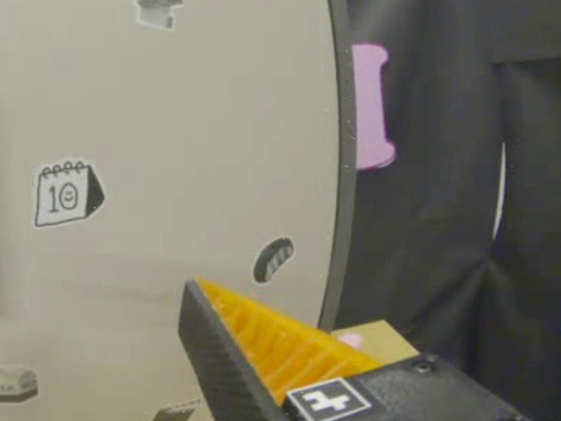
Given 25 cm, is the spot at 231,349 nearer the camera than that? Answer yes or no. Yes
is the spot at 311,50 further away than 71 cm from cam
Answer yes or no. No
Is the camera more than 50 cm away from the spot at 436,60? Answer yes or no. Yes
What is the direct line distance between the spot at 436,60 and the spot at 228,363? The 3D distance between the spot at 436,60 and the spot at 228,363 comes to 104.2 cm.
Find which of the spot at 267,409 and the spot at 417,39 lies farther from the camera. As for the spot at 267,409 and the spot at 417,39, the farther away is the spot at 417,39.
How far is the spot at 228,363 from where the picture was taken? Along the camera's viewing axis, the spot at 228,363 is 12.2 cm out.
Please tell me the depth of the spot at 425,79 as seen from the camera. From the lens, the spot at 425,79 is about 99.0 cm away.
